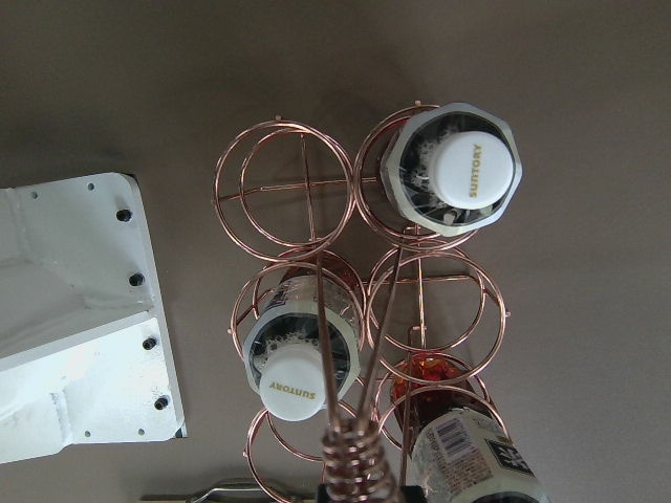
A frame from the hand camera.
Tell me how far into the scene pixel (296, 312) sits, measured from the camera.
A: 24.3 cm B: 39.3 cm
A
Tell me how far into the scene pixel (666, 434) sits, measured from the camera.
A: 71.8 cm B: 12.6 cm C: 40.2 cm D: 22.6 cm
C
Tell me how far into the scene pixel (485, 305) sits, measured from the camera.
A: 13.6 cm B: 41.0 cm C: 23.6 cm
B
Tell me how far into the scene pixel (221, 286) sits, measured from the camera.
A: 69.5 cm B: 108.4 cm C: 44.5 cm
C
